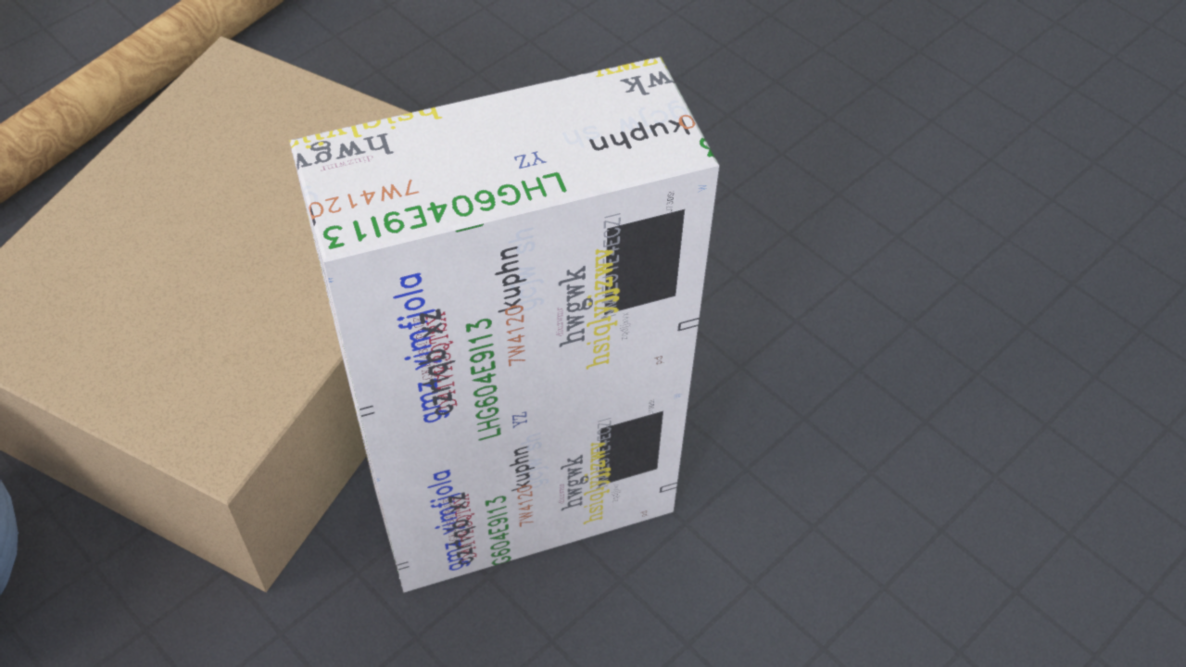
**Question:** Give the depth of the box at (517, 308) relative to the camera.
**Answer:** 33.4 centimeters

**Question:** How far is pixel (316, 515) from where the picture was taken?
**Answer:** 44.9 centimeters

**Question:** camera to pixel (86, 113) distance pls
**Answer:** 54.0 centimeters

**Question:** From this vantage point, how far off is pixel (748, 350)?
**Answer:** 49.8 centimeters

